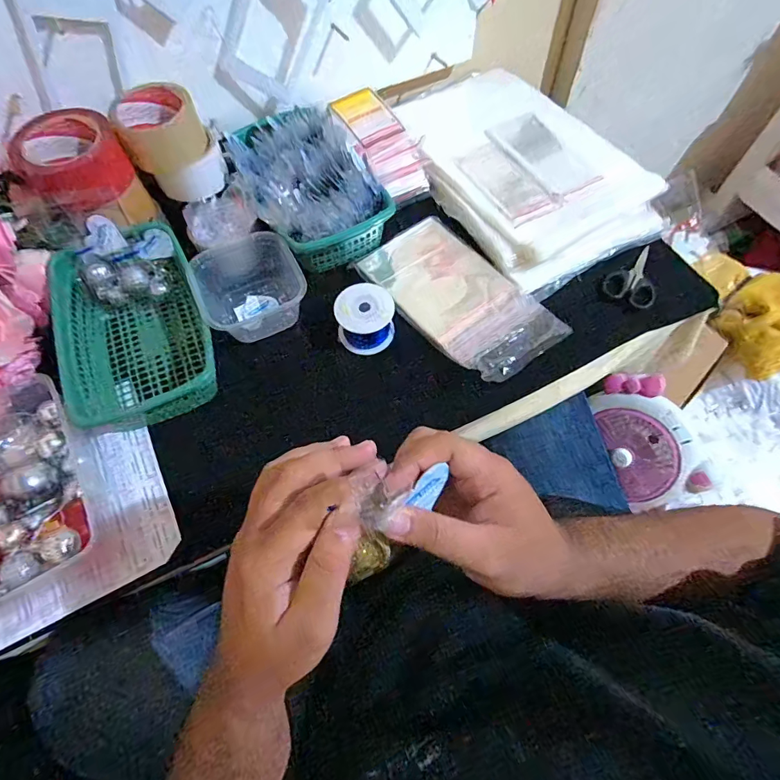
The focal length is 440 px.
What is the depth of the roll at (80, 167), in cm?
49.4
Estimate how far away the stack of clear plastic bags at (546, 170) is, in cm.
61.9
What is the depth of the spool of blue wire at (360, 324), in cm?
51.6
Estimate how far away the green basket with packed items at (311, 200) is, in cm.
56.4
